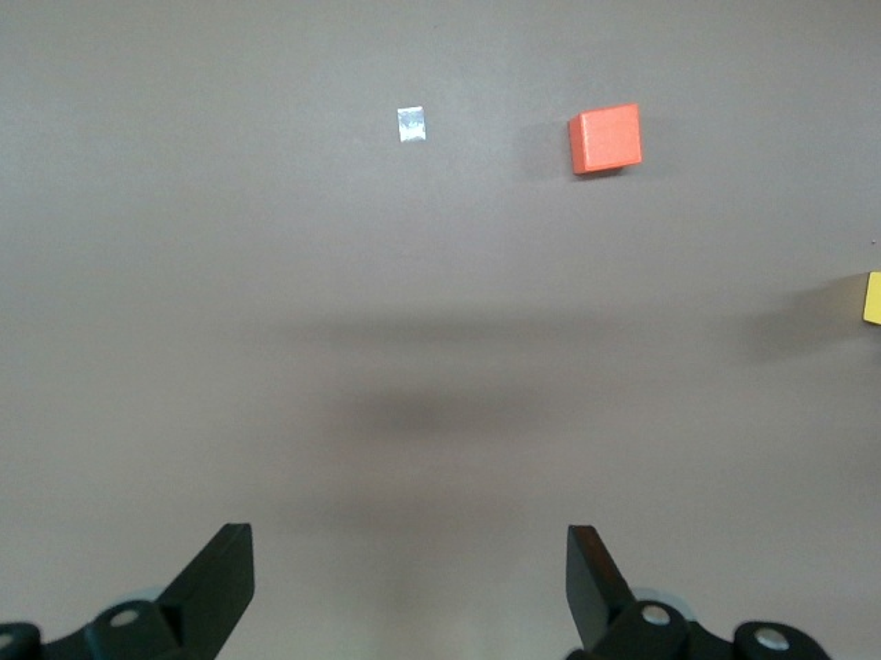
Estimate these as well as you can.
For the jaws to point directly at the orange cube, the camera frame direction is up.
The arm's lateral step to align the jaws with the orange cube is 15cm right.
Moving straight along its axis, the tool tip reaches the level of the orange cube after 31cm.
